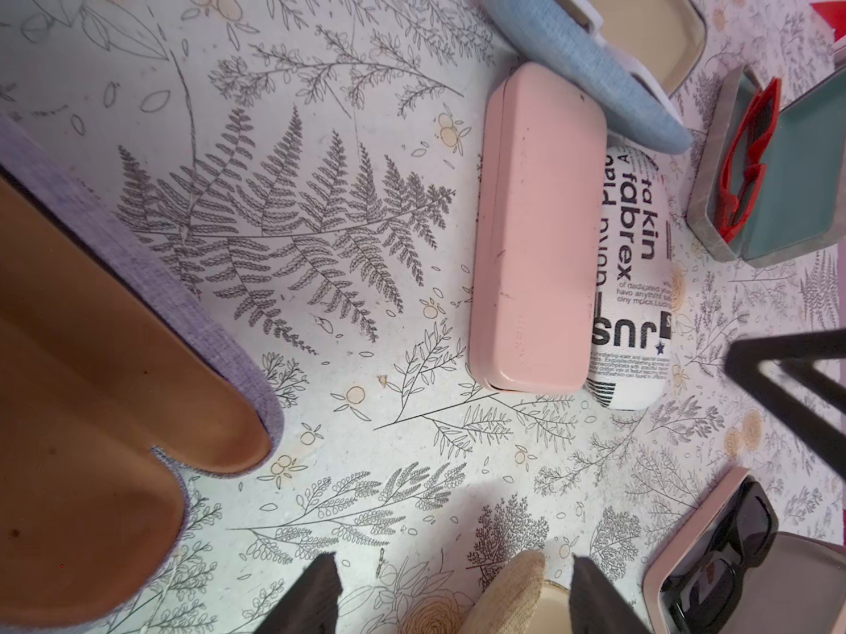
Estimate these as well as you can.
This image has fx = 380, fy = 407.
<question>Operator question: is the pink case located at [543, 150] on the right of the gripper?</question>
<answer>Yes</answer>
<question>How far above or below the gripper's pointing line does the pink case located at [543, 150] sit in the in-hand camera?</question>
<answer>86 millimeters up</answer>
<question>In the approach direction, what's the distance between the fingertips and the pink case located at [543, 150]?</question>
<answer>165 millimeters</answer>
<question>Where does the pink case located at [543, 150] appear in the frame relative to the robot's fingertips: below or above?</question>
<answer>Above</answer>
